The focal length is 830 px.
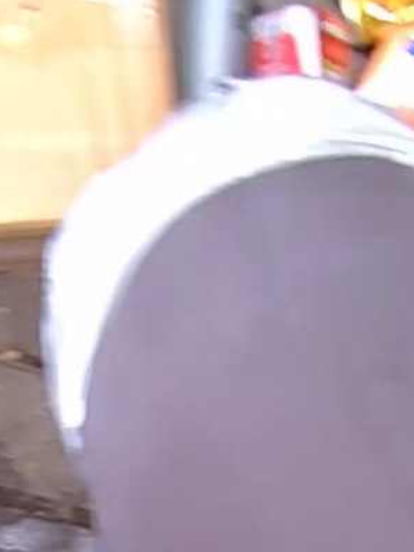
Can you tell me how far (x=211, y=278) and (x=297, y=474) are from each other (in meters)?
0.063

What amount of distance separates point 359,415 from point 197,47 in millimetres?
536

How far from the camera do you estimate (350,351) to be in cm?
23.9

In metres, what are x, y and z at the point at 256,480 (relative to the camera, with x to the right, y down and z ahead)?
(0.015, 0.062, 0.247)

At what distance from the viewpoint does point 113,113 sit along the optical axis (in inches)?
15.67

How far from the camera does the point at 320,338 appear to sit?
0.237 metres

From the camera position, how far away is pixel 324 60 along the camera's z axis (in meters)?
0.705

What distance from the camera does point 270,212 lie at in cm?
23.7

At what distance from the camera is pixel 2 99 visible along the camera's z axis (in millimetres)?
389

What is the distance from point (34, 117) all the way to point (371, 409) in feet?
0.729

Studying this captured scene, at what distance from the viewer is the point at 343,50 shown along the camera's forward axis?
709 mm

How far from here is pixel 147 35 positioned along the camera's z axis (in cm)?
40.0

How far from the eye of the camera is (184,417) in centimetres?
25.1

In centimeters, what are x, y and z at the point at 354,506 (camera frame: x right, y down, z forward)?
(4.5, 7.0, 24.6)

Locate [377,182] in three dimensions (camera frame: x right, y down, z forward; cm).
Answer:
(4.9, -2.6, 24.9)

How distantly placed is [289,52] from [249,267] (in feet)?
1.622
